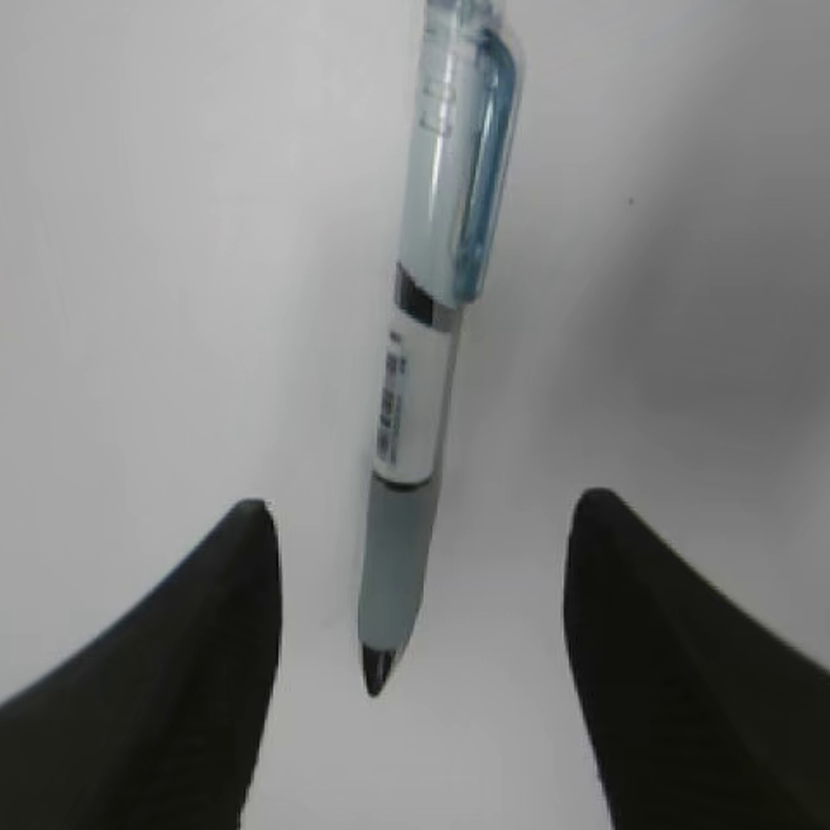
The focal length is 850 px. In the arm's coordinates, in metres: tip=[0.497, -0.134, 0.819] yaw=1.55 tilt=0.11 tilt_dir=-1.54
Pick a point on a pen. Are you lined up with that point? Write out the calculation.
Pen: at (469, 76)
Going straight down, the gripper lands at: (443, 429)
Gap right in the picture ≈ 0.003 m
Gap up in the picture ≈ 0.062 m
Picture right, in the arm's axes = (cos(yaw), sin(yaw)) = (cos(1.55), sin(1.55)) = (0.021, 1.000)
Picture up, in the arm's axes = (-sin(yaw), cos(yaw)) = (-1.000, 0.021)
Move = gap right × picture right + gap up × picture up = 0.003 × (0.021, 1.000) + 0.062 × (-1.000, 0.021) = (-0.062, 0.004) m
Target = tip + move = (0.497, -0.134) + (-0.062, 0.004) = (0.435, -0.130) m
Distance to move = √((-0.062)² + 0.004²) = 0.062 m
Lined up (within 0.02 m)? 0.062 ≥ 0.02, so no
